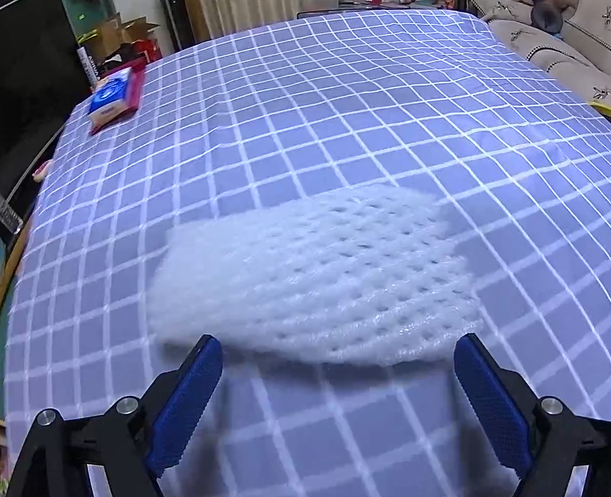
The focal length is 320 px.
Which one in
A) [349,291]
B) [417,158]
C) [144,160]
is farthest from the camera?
[144,160]

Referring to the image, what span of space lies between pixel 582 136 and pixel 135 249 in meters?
0.371

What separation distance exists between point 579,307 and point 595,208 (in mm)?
89

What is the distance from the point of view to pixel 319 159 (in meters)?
0.199

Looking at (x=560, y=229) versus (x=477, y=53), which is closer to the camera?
(x=560, y=229)

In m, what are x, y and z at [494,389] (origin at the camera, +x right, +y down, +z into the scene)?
(0.052, 0.040, 0.072)

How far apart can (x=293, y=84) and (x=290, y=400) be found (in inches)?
10.60

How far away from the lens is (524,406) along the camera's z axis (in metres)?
0.060

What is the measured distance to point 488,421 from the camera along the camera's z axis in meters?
0.072

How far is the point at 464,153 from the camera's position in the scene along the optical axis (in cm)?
18.8

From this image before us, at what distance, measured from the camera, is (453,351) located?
0.358 ft

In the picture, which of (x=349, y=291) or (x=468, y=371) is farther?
(x=349, y=291)

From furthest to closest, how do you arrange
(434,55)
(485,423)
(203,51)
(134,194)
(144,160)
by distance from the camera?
(203,51) → (434,55) → (144,160) → (134,194) → (485,423)

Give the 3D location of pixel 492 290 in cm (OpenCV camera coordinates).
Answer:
(8.7, 1.9, 13.0)

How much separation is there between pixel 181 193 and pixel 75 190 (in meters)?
0.133

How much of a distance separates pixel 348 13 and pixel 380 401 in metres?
0.481

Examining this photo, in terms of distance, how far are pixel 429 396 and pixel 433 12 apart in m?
0.538

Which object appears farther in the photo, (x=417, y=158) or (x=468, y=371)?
(x=417, y=158)

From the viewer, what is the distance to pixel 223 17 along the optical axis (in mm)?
2111

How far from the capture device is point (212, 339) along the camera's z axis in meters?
0.104

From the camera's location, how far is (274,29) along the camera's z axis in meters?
0.361

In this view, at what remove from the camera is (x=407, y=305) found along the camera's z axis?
11.3cm

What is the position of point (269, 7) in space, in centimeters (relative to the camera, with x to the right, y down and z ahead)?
(-35.0, -199.8, 208.4)
